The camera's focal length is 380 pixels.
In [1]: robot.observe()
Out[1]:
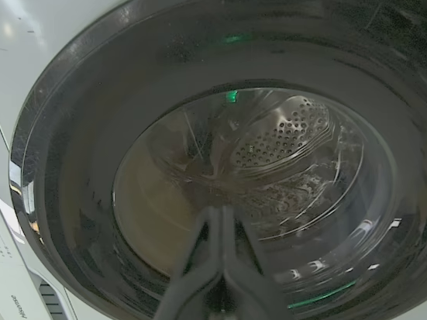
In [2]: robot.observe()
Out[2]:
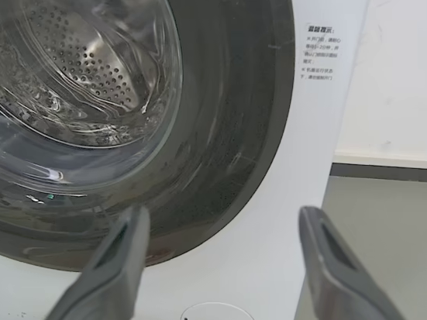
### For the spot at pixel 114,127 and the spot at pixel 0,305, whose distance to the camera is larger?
spot at pixel 0,305

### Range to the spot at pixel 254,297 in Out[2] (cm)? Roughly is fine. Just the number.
53

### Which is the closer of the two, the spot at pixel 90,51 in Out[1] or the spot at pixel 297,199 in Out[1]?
spot at pixel 90,51 in Out[1]

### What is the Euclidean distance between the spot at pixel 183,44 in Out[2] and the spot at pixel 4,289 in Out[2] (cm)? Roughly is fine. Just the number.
48

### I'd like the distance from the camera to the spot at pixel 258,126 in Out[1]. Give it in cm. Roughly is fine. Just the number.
41

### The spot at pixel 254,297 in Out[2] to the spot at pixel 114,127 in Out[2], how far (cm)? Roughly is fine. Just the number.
30

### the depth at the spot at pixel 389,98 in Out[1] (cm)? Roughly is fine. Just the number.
31

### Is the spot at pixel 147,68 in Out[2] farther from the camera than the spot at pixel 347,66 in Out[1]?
Yes

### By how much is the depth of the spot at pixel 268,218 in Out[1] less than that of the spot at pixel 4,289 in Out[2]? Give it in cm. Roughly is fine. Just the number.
9

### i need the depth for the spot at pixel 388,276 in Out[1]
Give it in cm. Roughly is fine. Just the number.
44

